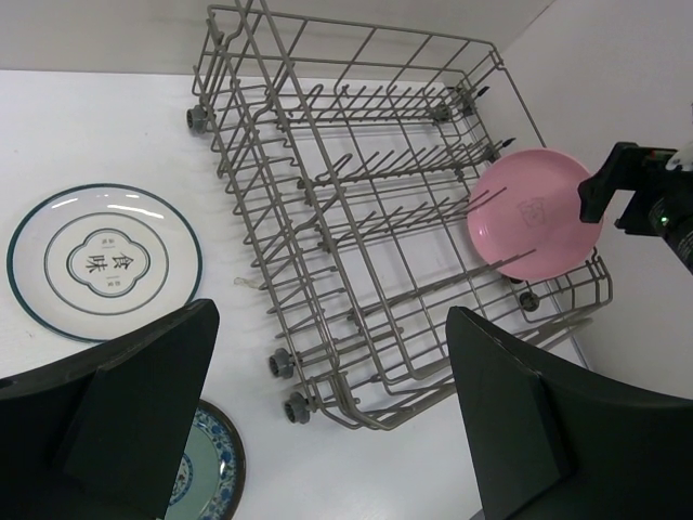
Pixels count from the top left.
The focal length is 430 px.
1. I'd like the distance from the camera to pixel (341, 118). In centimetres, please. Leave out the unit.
64.8
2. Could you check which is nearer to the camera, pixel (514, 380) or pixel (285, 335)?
pixel (514, 380)
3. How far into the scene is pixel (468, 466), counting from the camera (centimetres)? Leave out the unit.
57.9
